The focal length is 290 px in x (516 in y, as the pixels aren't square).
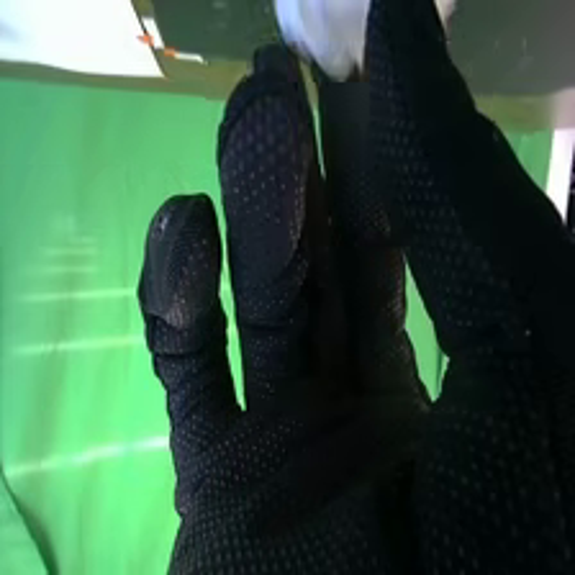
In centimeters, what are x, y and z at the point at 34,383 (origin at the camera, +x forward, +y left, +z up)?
(75.9, 67.6, -14.7)

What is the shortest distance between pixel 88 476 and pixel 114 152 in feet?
1.71

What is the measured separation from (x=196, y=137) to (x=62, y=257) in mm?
392

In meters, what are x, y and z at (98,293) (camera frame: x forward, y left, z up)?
(0.794, 0.528, -0.014)

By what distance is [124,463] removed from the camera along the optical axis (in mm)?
858

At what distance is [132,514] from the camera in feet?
2.88

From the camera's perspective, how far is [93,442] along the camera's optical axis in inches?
32.38

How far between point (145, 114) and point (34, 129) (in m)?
0.25

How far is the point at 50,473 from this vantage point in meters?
0.79

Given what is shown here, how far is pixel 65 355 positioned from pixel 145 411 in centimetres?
22.2

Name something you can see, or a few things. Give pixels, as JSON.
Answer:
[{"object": "white flower", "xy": [332, 29]}]

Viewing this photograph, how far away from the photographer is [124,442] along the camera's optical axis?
0.85 m

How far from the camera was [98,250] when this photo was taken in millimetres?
784

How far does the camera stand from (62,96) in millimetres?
719

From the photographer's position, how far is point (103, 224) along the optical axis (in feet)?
2.56
